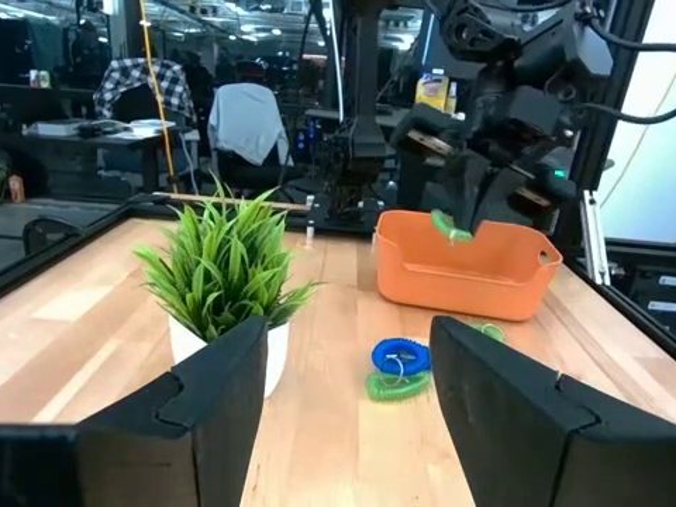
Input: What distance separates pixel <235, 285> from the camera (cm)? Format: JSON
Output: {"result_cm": 29.5}
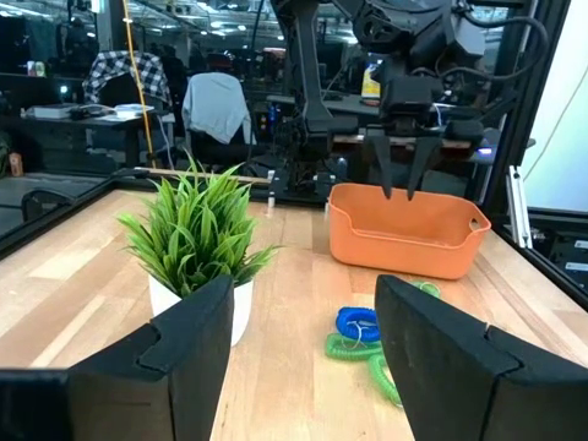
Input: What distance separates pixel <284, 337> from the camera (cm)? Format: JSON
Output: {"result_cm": 38.3}
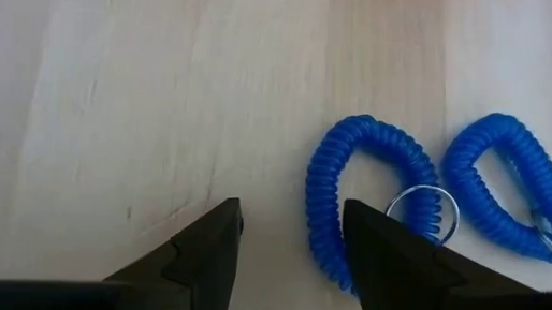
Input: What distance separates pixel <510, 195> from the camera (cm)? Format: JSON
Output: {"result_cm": 12.8}
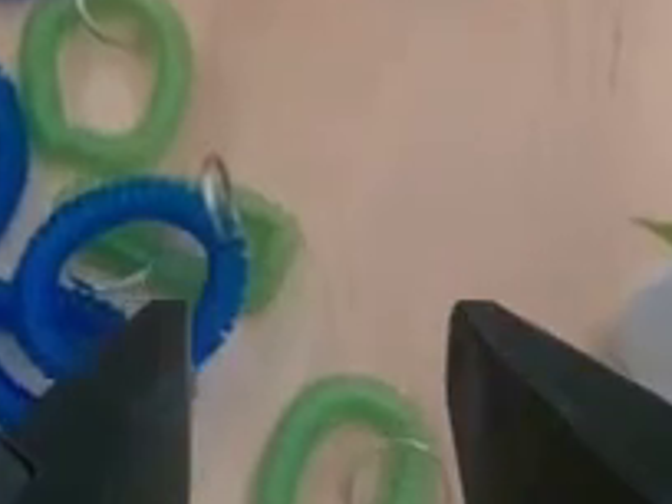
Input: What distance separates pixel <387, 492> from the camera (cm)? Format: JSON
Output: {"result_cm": 26.1}
